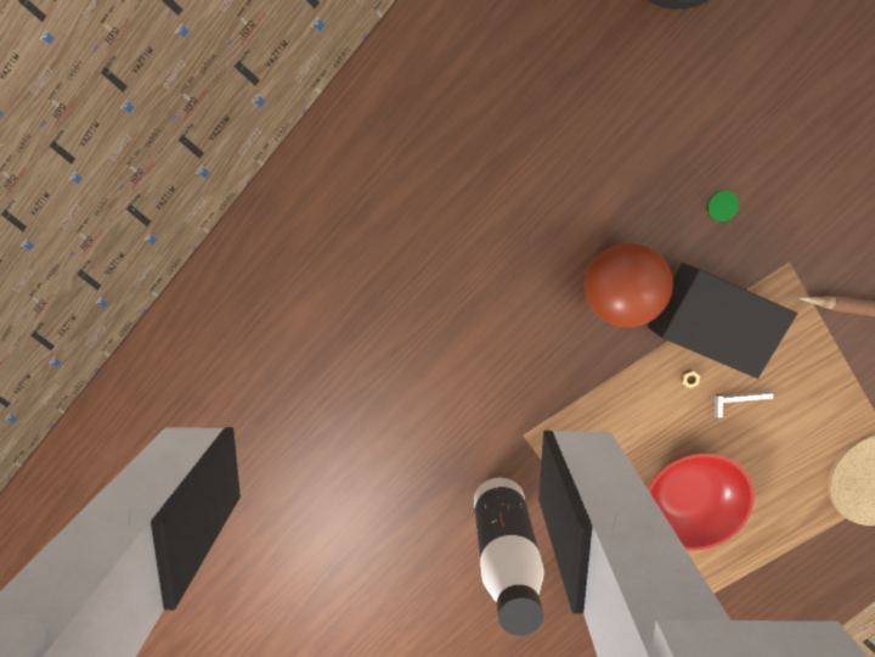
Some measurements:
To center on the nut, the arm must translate right.
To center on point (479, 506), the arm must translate right.
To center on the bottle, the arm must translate right.
